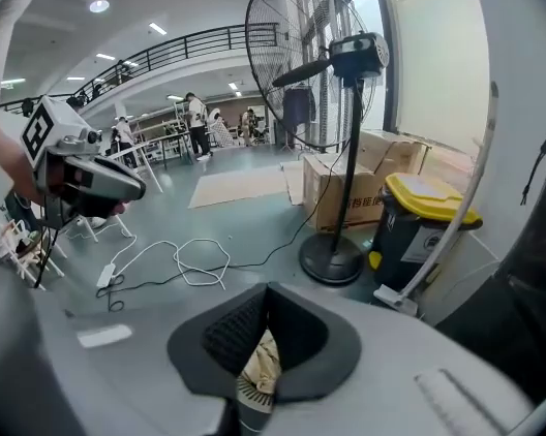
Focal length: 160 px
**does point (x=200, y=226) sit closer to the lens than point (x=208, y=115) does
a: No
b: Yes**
b

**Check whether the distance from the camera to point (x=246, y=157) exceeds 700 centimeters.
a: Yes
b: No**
b

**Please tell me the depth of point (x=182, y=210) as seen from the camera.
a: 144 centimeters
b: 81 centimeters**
a

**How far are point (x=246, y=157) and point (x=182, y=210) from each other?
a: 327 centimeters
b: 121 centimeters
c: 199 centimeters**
c

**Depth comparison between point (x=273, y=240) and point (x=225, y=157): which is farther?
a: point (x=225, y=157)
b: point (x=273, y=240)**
a

